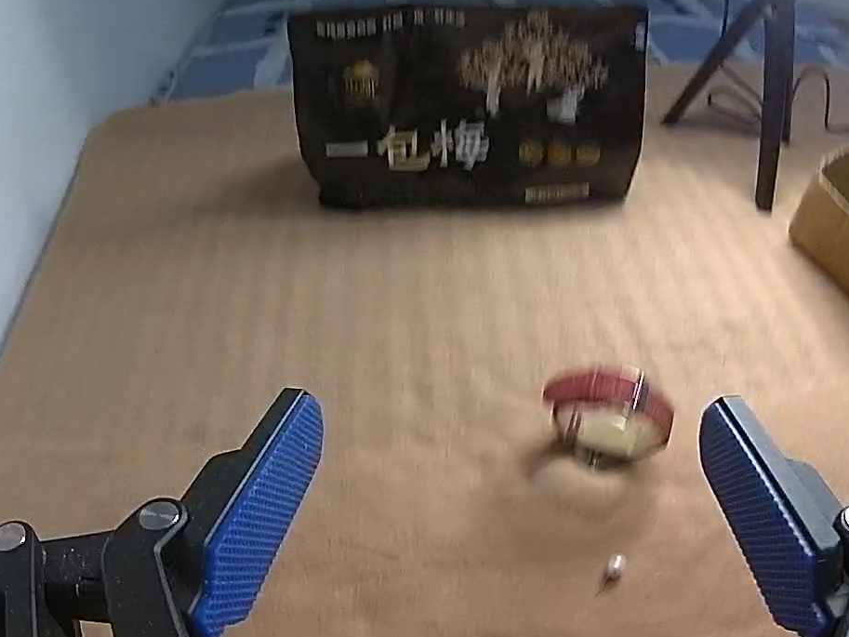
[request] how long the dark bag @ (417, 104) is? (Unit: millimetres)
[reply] Looks like 233 mm.
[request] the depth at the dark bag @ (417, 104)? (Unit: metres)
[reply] 0.364 m, roughly.
